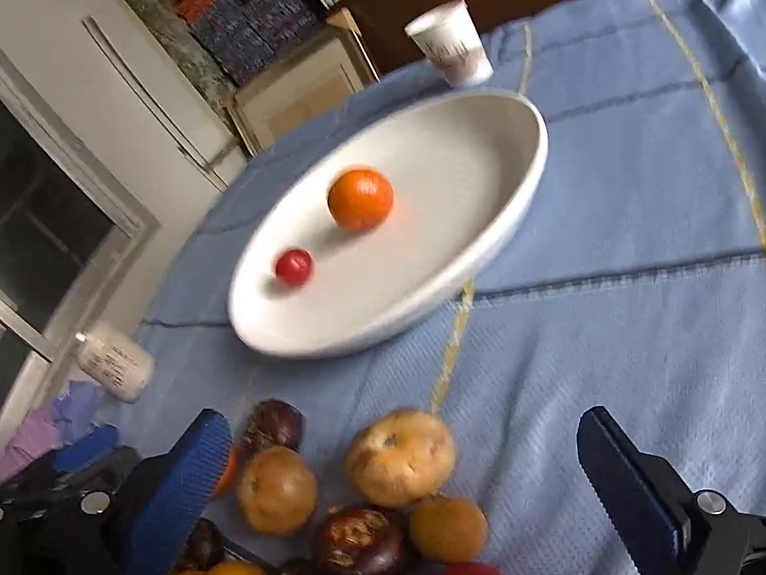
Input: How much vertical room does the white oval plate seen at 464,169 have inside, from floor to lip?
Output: approximately 3.4 centimetres
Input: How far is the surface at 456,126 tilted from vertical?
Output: approximately 56 degrees
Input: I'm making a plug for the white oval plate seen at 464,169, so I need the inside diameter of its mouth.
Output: approximately 24.7 centimetres
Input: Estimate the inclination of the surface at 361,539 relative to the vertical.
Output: approximately 61 degrees
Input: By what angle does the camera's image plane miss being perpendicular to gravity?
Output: approximately 55 degrees
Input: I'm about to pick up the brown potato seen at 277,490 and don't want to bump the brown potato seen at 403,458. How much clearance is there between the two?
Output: approximately 2.9 centimetres
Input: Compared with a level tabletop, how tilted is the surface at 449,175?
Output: approximately 3 degrees
